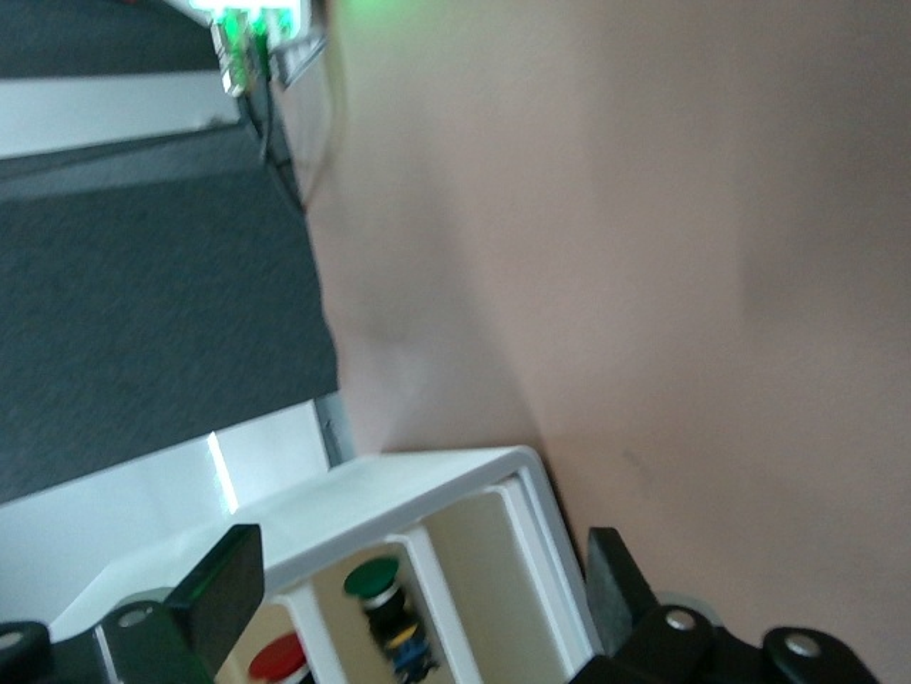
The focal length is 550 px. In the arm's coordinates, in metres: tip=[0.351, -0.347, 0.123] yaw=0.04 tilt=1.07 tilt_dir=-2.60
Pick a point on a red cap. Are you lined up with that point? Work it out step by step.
Red cap: at (282, 656)
Spot straight below the gripper: (705, 412)
Offset right in the picture ≈ -0.110 m
Offset up in the picture ≈ -0.169 m
Picture right, in the arm's axes = (cos(yaw), sin(yaw)) = (cos(0.04), sin(0.04)) = (0.999, 0.040)
Picture up, in the arm's axes = (-sin(yaw), cos(yaw)) = (-0.040, 0.999)
Move = offset right · picture right + offset up · picture up = -0.110 · (0.999, 0.040) + (-0.169) · (-0.040, 0.999) = (-0.103, -0.173) m
Goal = tip + move = (0.351, -0.347) + (-0.103, -0.173) = (0.248, -0.520) m
Distance to move = √((-0.103)² + (-0.173)²) = 0.201 m
Lined up (within 0.02 m)? 0.201 ≥ 0.02, so no
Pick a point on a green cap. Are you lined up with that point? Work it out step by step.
Green cap: at (372, 577)
Spot straight below the gripper: (705, 412)
Offset right in the picture ≈ -0.131 m
Offset up in the picture ≈ -0.169 m
Picture right, in the arm's axes = (cos(yaw), sin(yaw)) = (cos(0.04), sin(0.04)) = (0.999, 0.040)
Picture up, in the arm's axes = (-sin(yaw), cos(yaw)) = (-0.040, 0.999)
Move = offset right · picture right + offset up · picture up = -0.131 · (0.999, 0.040) + (-0.169) · (-0.040, 0.999) = (-0.124, -0.174) m
Goal = tip + move = (0.351, -0.347) + (-0.124, -0.174) = (0.227, -0.521) m
Distance to move = √((-0.124)² + (-0.174)²) = 0.214 m
Lined up (within 0.02 m)? 0.214 ≥ 0.02, so no
